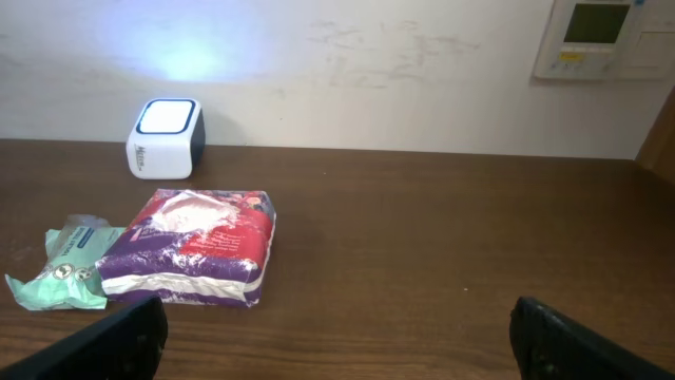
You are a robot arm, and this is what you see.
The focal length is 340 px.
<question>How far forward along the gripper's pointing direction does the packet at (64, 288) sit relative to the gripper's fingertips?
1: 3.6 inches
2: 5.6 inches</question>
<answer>2</answer>
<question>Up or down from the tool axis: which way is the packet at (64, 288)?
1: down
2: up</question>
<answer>1</answer>
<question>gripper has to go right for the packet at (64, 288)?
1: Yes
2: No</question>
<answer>2</answer>
